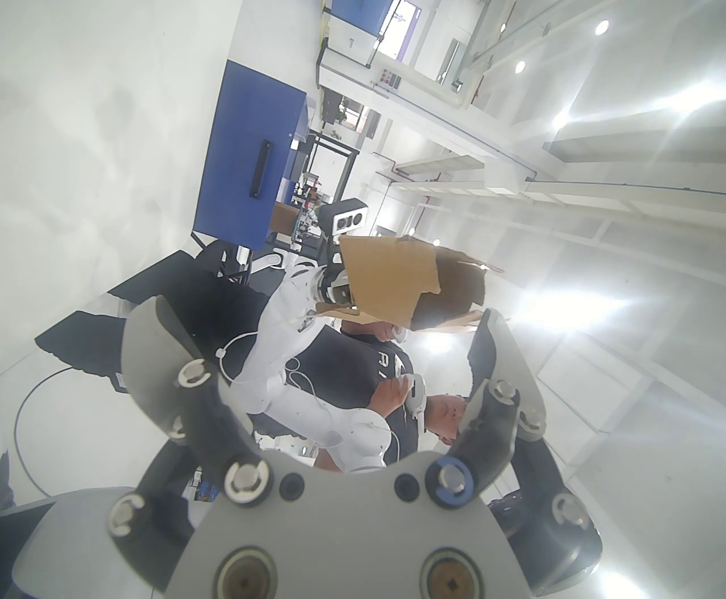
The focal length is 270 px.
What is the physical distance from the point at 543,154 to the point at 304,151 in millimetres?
5775

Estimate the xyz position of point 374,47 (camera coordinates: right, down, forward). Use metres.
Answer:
(0.370, -4.411, 4.535)

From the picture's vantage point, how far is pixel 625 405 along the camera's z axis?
321.3 cm

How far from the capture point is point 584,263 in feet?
13.389

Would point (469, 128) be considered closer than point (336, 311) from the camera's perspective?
No

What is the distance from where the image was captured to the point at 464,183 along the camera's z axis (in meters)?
6.345

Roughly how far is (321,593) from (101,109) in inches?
16.28

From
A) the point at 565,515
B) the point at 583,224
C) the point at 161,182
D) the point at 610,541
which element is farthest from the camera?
the point at 583,224

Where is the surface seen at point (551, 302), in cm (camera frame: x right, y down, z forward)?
(331.3, 5.1, 441.7)

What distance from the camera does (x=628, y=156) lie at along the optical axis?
12.022 feet

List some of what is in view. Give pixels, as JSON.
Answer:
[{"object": "carton", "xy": [392, 278]}]

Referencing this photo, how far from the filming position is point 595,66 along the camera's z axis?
139.83 inches

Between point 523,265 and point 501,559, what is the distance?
5940 mm

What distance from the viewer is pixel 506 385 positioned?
0.270 feet

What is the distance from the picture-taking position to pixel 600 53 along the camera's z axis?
3.444 metres

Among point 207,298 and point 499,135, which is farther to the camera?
point 499,135

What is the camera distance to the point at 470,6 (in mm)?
4821

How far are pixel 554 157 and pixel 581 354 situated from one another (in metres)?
3.615
